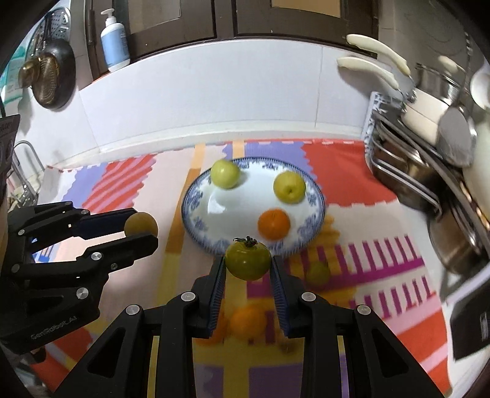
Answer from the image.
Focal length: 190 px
Horizontal move in the image needed to bring the small green fruit located at x=318, y=272 to the brown fruit located at x=141, y=223: left.
If the brown fruit located at x=141, y=223 were picked up and set down at the green tomato-like fruit located at x=248, y=259, it would have traveled across the image to the right.
the green tomato-like fruit located at x=248, y=259 is the destination; in depth from the camera, the plate located at x=317, y=214 goes closer
The way the green tomato-like fruit located at x=248, y=259 must go, vertically in the frame, to land at the white tiled backsplash is up.
The horizontal direction the brown fruit located at x=141, y=223 must move in the image to reach the plate located at x=317, y=214 is right.
In the image, the white tiled backsplash is, relative to the plate located at x=317, y=214, on the left.
